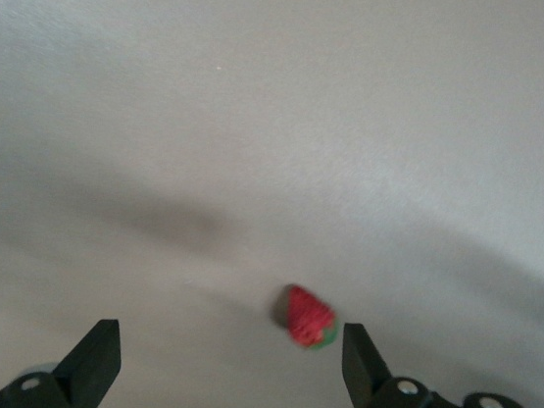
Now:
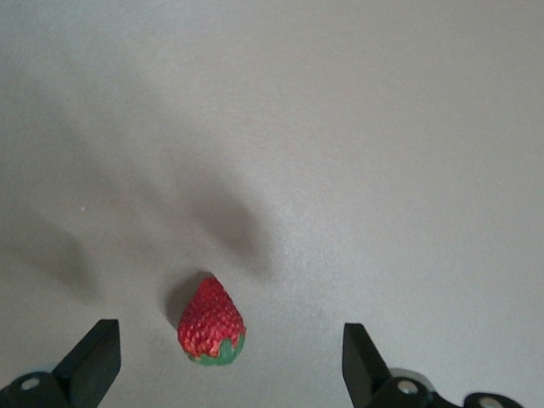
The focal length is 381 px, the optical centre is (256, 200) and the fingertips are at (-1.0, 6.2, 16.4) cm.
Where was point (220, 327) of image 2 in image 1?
[316, 320]
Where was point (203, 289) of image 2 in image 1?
[293, 298]
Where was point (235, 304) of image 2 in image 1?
[319, 300]
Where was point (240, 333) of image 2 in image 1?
[332, 318]
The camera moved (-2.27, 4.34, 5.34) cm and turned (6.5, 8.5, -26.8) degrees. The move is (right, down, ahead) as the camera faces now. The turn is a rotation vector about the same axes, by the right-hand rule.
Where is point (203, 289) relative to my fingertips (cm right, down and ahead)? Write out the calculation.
Match in image 1: (293, 298)
Lens distortion: small
Corrected for the turn = (293, 298) rotated by (-6.5, -8.5, 26.8) degrees = (178, 338)
Shift in y = 338 - 289 = 49 px
Pixels from centre = 338 - 200 = 138 px
Depth = (focal length * move down - pixels from centre * move ahead) / shift = (381 * 4.34 - 138 * 5.34) / 49 = (1653.54 - 736.92) / 49 = 916.62 / 49 = 18.7 cm
Right of the camera = (x - centre x) * depth / focal length = (203 - 256) * 18.7 / 381 = -2.6 cm
Down from the camera = (y - centre y) * depth / focal length = (289 - 200) * 18.7 / 381 = 4.4 cm
Offset = (right, down, depth) - fingertips = (-2.6, 4.4, 18.7) - (-1.0, 6.2, 16.4) = (-1.6, -1.8, 2.3) cm
Between the fingers? no
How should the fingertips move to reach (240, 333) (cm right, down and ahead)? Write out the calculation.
Match in image 1: (332, 318)
Lens distortion: small
Corrected for the turn = (332, 318) rotated by (-6.5, -8.5, 26.8) degrees = (205, 374)
Shift in y = 374 - 333 = 41 px
Pixels from centre = 374 - 200 = 174 px
Depth = (focal length * move down - pixels from centre * move ahead) / shift = (381 * 4.34 - 174 * 5.34) / 41 = (1653.54 - 929.16) / 41 = 724.38 / 41 = 17.7 cm
Right of the camera = (x - centre x) * depth / focal length = (240 - 256) * 17.7 / 381 = -0.7 cm
Down from the camera = (y - centre y) * depth / focal length = (333 - 200) * 17.7 / 381 = 6.2 cm
Offset = (right, down, depth) - fingertips = (-0.7, 6.2, 17.7) - (-1.0, 6.2, 16.4) = (0.3, 0.0, 1.3) cm
Between the fingers? maybe
